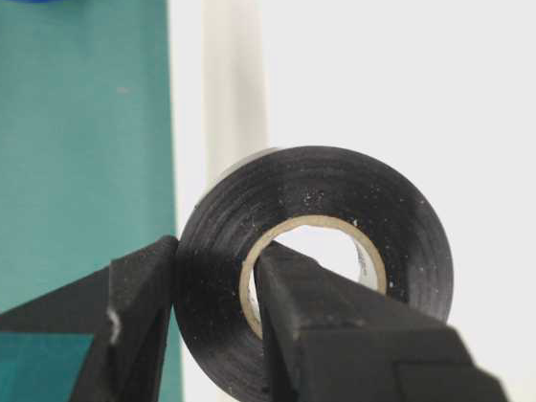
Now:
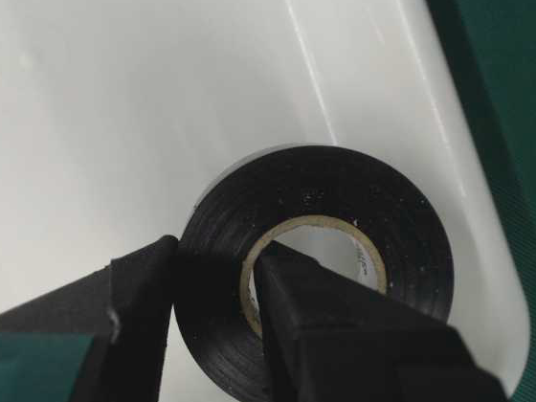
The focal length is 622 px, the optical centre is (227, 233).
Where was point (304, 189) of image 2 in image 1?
moved
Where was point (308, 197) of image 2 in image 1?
moved
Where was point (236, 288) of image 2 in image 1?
moved
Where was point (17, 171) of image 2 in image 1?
hidden
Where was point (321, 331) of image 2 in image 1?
on the gripper
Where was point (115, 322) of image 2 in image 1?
on the gripper
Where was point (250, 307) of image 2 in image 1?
moved
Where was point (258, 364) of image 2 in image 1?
moved
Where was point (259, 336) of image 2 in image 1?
moved
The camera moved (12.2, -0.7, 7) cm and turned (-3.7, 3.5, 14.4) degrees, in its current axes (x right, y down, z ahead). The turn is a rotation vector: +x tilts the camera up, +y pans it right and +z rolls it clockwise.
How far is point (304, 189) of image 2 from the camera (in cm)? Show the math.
In image 1: it moved, so can't triangulate
Estimated depth ~ 14.7 cm
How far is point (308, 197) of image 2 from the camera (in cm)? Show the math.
In image 1: it moved, so can't triangulate
Estimated depth ~ 14.8 cm
